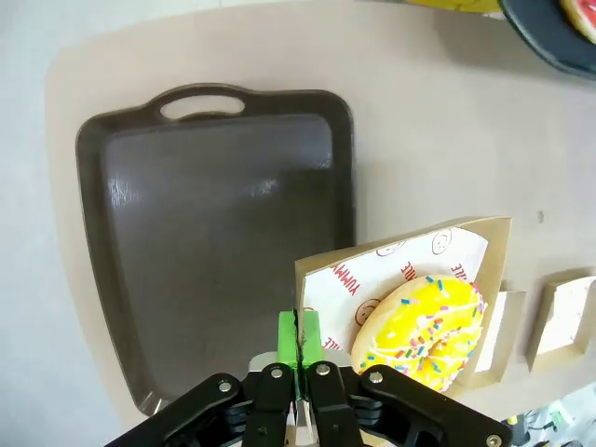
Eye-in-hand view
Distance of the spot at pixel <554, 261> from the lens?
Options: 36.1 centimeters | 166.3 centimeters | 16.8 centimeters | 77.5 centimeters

36.1 centimeters

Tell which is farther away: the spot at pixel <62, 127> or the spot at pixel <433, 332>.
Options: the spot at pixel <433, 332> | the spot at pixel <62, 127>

the spot at pixel <62, 127>

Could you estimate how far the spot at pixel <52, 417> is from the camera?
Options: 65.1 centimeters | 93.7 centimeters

93.7 centimeters

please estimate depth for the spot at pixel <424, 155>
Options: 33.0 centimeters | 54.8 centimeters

33.0 centimeters

